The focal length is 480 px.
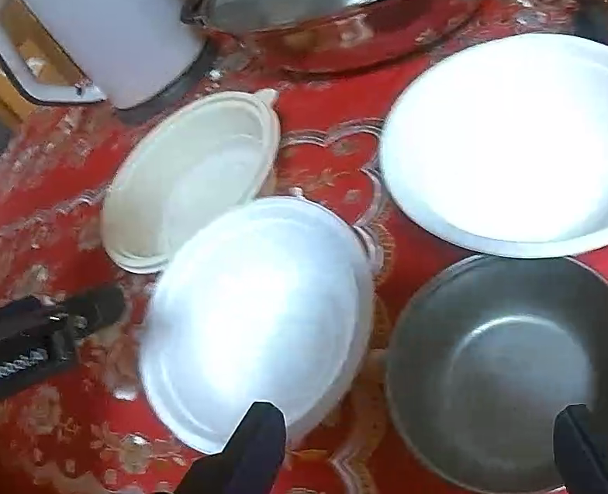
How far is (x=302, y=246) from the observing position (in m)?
0.250

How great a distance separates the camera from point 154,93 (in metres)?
0.476

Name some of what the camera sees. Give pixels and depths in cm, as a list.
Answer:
- steel bowl [513, 372]: 19.4 cm

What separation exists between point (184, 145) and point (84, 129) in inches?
11.55

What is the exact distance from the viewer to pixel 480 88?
25.1 cm

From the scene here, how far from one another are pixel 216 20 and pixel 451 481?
1.248ft

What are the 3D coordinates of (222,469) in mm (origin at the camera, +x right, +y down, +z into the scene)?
(-18, 44, 89)

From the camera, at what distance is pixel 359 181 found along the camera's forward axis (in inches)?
12.02

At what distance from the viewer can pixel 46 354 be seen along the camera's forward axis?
0.498 feet

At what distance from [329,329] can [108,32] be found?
370 millimetres

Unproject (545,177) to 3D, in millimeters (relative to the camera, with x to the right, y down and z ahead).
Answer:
(133, -41, 241)

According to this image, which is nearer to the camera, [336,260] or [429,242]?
[336,260]

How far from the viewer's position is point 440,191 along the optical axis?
23.8cm

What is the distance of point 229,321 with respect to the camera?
26.9 centimetres

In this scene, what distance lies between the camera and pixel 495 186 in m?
0.252

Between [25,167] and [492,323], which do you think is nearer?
[492,323]

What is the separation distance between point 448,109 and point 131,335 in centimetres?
26.0

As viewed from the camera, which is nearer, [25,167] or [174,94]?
[174,94]
